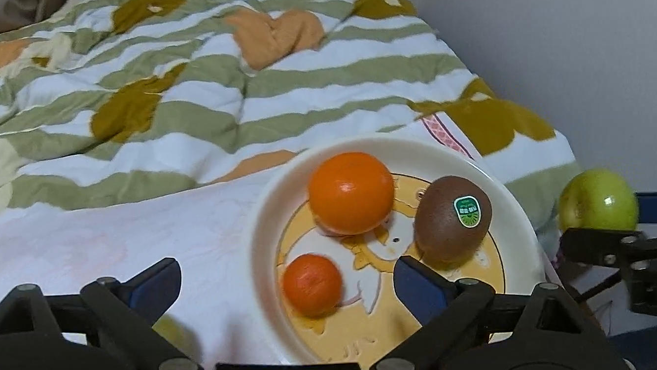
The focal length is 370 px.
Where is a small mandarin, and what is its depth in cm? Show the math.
Pixel: (312, 285)
Endpoints: (290, 305), (337, 267)
Span in pixels = √((337 - 290)² + (305 - 267)²) = 60 px
Physical span ≈ 3.5 cm
Depth = focal length × physical span / span in pixels = 370 × 3.5 / 60 = 21.6 cm
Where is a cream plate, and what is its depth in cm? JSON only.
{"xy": [518, 225], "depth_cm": 22.5}
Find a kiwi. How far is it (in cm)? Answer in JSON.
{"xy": [452, 218], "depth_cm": 21.4}
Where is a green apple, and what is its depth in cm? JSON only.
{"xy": [598, 201], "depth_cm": 13.7}
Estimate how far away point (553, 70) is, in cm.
61.6
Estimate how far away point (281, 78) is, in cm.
70.2
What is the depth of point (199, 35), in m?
0.775
